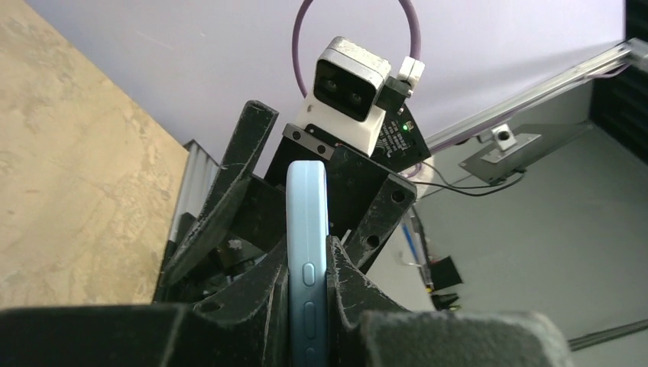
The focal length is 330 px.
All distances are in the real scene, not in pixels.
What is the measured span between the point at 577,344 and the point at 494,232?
0.948 m

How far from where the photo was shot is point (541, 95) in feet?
2.389

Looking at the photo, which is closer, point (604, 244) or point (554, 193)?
point (604, 244)

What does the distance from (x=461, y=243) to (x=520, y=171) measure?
2442 mm

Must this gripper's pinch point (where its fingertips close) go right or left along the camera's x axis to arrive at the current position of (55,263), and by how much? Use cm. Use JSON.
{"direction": "left", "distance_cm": 29.7}

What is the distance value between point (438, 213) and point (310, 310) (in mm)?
3230

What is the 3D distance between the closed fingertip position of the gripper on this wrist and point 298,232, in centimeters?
4.9

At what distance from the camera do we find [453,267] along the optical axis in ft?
9.026

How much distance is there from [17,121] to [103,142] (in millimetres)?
109

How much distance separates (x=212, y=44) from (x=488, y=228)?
9.360 feet

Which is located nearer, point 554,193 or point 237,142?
point 237,142

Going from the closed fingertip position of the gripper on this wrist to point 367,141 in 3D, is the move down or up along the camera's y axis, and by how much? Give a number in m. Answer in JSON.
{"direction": "up", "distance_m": 0.056}

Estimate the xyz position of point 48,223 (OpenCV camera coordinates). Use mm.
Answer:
(-323, 43, 373)

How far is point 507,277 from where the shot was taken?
259.3cm

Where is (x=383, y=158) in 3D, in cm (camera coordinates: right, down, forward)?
(4.7, -2.4, 28.3)

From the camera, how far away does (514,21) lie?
0.644 meters

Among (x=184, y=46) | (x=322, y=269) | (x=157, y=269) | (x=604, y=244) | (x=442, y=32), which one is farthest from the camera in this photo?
(x=604, y=244)

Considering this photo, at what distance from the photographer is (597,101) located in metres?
2.802

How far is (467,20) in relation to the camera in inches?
24.82

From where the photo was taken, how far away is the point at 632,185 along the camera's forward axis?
2.582 m

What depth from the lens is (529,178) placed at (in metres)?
2.966

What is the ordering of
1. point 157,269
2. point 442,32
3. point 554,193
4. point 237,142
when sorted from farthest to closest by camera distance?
1. point 554,193
2. point 442,32
3. point 157,269
4. point 237,142

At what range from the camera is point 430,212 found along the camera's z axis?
3190 millimetres

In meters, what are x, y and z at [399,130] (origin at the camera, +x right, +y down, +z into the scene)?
(0.059, -0.047, 0.275)

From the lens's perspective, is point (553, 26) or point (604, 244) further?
point (604, 244)

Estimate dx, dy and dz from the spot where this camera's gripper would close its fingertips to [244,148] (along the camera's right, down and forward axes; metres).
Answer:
(-0.046, -0.048, 0.060)

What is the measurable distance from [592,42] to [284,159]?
80.1 centimetres
